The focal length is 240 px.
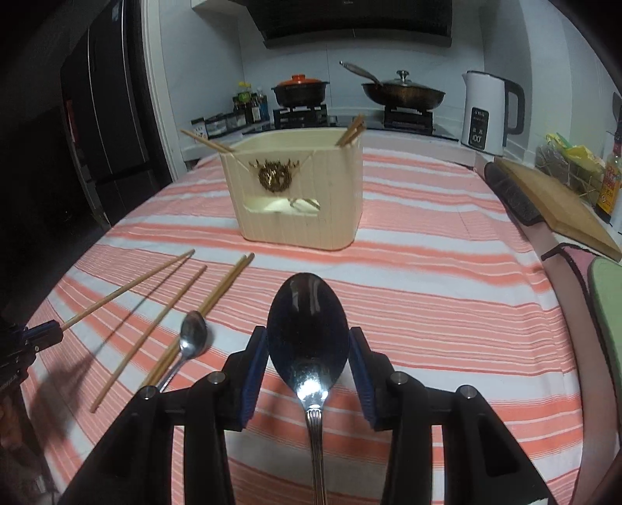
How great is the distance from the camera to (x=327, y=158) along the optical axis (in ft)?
0.695

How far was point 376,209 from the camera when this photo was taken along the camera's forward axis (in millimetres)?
345

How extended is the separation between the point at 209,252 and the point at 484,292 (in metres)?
0.344

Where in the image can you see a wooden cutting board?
(560,201)

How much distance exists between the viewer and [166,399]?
6.6 cm

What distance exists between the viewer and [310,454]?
126mm

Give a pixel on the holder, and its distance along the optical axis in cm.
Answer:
(299, 194), 24.7 cm

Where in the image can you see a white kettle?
(488, 112)

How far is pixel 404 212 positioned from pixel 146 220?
49.9cm

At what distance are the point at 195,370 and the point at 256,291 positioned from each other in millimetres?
103

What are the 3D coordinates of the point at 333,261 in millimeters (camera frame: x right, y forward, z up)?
(30, 269, 8)

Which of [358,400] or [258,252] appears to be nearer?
[358,400]

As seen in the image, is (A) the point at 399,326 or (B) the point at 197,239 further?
(B) the point at 197,239

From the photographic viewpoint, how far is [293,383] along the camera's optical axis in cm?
10.1

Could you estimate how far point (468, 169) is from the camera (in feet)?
1.578

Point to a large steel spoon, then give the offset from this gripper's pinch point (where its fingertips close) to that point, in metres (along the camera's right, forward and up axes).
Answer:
(307, 330), offset (-0.001, -0.024, 0.008)

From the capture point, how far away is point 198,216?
39.8cm

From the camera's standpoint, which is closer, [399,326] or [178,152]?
[399,326]

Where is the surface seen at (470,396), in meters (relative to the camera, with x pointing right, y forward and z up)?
(0.055, 0.058, -0.043)

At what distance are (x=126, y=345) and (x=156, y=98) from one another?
875 mm

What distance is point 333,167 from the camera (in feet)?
0.715
